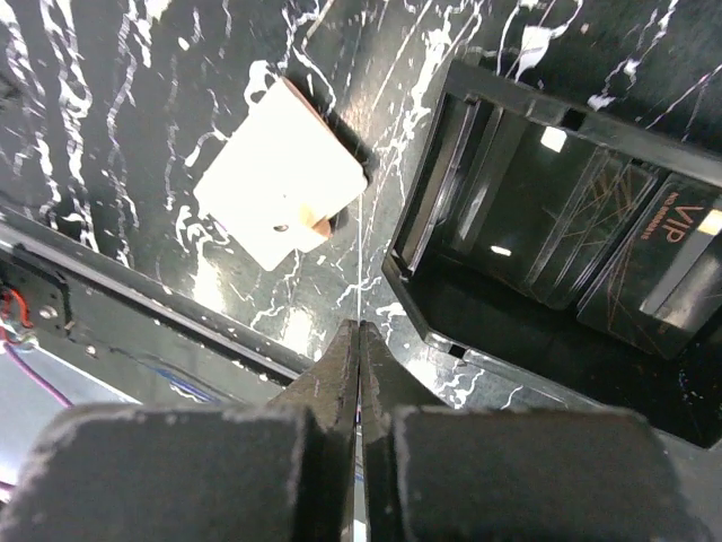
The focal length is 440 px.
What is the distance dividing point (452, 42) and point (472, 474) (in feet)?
0.79

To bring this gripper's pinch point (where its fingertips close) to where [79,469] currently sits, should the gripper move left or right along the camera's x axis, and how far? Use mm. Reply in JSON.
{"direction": "left", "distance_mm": 19}

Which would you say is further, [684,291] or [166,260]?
[166,260]

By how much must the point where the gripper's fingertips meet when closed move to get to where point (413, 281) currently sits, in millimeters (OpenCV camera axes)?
(28, -16, 93)

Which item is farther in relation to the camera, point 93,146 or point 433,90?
point 93,146

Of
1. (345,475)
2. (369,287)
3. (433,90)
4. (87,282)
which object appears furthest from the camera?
(87,282)

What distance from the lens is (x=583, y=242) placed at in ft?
0.75

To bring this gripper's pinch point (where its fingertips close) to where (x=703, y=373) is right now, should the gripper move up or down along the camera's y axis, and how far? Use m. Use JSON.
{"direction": "down", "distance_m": 0.028}

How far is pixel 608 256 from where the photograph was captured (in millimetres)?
228

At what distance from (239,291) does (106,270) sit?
14.3 cm

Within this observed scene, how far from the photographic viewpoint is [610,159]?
8.25 inches

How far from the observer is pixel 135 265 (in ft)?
1.25

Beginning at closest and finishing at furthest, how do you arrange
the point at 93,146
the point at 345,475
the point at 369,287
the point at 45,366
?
the point at 345,475 → the point at 369,287 → the point at 93,146 → the point at 45,366

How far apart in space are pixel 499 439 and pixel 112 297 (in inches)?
17.78

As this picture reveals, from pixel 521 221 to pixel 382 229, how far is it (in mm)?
87

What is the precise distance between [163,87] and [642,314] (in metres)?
0.33

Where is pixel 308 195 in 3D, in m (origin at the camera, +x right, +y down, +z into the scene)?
(-0.035, -0.050, 0.275)

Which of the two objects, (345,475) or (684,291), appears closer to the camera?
(345,475)

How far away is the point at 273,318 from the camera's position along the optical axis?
352 mm

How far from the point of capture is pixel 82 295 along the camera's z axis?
42.2cm

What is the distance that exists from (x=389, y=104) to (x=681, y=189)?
152 millimetres

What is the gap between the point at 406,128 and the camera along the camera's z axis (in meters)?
0.25

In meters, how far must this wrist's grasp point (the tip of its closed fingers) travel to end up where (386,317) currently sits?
0.17

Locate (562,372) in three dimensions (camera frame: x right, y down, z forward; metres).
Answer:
(0.094, 0.046, 0.210)

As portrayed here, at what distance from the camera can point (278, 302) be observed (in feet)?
1.13

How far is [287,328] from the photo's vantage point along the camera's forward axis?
1.154ft

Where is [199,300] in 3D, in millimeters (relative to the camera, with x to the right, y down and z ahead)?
(-141, 21, 374)
